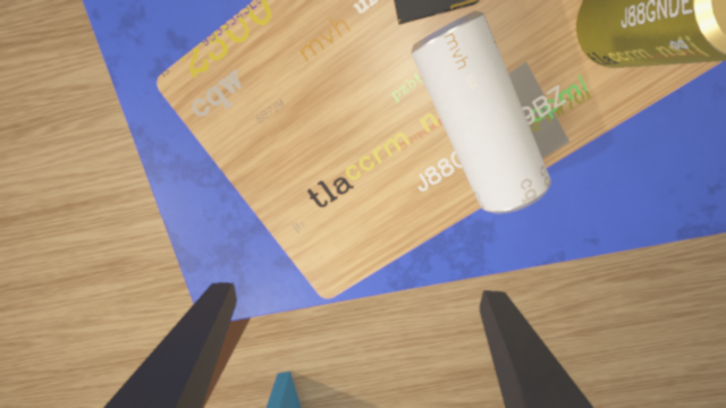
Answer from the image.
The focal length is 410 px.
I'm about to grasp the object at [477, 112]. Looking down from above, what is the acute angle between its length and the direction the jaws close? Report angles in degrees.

61

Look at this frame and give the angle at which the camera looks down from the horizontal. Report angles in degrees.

74

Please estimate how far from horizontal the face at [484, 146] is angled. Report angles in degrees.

24

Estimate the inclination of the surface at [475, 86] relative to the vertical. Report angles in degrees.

87

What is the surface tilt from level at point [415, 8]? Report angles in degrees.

0

